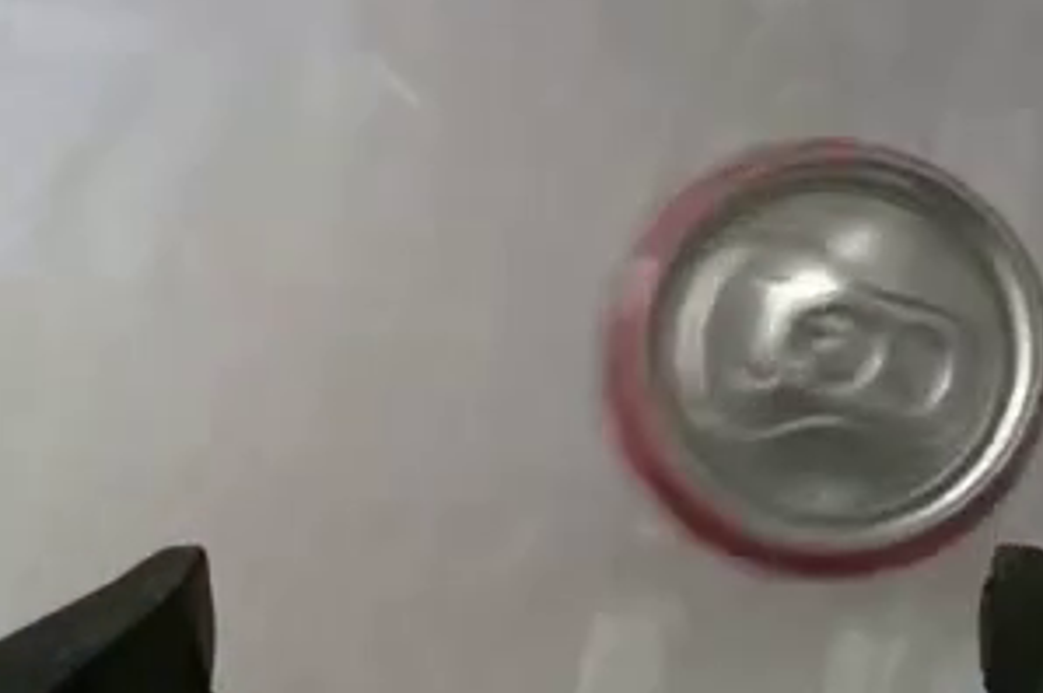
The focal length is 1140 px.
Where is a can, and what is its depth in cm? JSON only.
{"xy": [827, 327], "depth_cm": 27.2}
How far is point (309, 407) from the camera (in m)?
0.30
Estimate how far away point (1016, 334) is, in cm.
26.4
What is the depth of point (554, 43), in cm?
28.8
